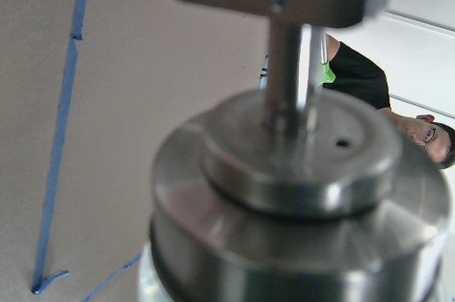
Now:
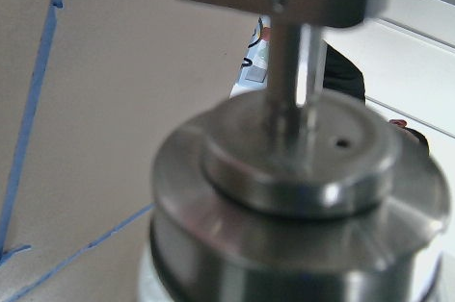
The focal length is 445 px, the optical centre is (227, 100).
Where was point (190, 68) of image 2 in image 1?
[209, 84]
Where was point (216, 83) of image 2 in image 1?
hidden
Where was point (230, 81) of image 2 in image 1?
hidden
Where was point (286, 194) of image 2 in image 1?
moved
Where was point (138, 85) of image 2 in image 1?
[160, 105]
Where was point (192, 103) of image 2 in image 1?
hidden
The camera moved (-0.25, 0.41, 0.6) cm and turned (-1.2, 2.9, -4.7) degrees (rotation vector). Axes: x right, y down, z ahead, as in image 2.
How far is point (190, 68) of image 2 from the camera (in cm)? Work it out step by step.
In image 1: (209, 84)
Lens distortion: small
With the camera's turn undone = (209, 84) rotated by (1.2, -2.9, 4.7) degrees = (188, 72)
Disparity in y = 72 - 68 = 4 px, too small to triangulate
Depth ≈ 51.3 cm
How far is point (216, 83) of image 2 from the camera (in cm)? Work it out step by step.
In image 1: hidden, so can't triangulate
Depth ≈ 61.0 cm
